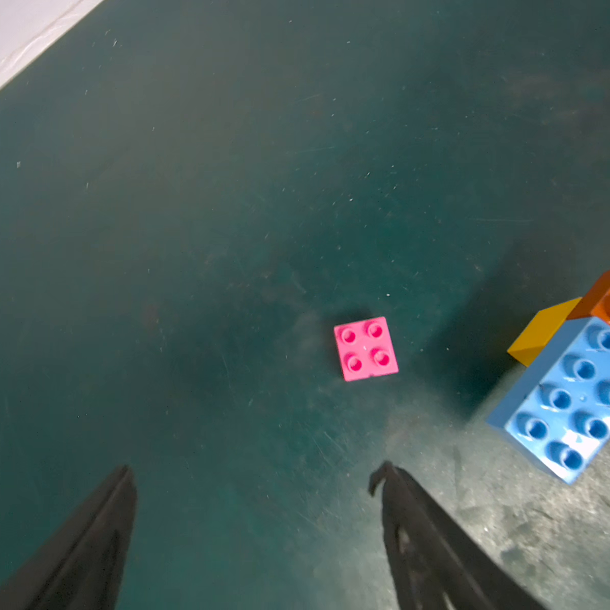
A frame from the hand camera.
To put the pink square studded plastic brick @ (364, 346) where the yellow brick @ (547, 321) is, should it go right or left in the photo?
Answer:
right
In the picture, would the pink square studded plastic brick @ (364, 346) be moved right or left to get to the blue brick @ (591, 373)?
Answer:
right
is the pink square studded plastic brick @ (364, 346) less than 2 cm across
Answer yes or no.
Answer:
no
